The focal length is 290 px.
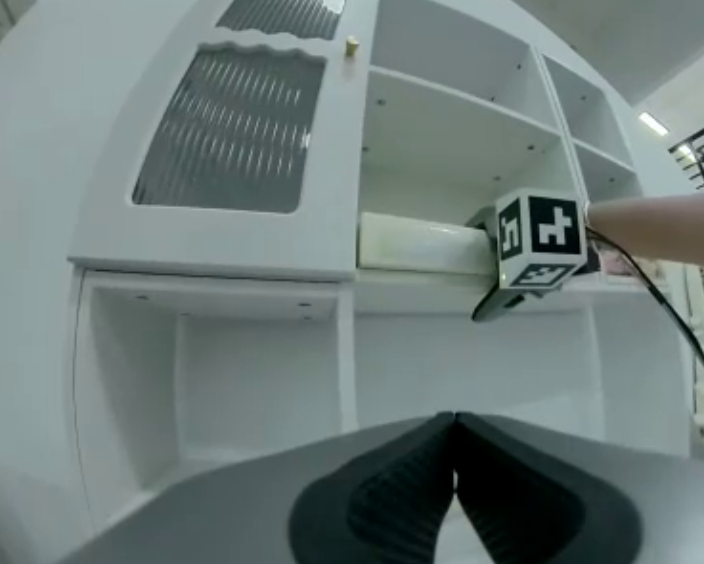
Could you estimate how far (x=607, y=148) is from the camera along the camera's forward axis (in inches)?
20.59

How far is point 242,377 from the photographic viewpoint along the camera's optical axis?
0.475 m

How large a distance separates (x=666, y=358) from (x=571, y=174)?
49.8 cm

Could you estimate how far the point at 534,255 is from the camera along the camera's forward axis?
0.203 metres

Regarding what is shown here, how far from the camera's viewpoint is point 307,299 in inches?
11.76

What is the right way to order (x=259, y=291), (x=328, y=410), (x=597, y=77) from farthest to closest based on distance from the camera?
(x=597, y=77) → (x=328, y=410) → (x=259, y=291)

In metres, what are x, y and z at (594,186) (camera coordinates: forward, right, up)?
(0.533, 0.595, 0.249)

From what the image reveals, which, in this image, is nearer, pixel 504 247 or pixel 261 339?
pixel 504 247

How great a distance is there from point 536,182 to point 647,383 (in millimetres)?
569

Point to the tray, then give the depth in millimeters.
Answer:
(412,241), 309 millimeters

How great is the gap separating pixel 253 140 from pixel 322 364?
349mm

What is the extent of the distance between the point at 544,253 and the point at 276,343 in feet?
1.399

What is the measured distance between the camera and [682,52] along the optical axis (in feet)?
5.291

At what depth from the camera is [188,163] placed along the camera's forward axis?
0.966ft

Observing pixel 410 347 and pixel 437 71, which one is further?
pixel 437 71

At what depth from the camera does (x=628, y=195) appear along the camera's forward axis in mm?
474

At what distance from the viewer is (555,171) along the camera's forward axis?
0.433 metres

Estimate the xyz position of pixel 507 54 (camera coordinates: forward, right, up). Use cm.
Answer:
(51.6, 33.9, 56.8)
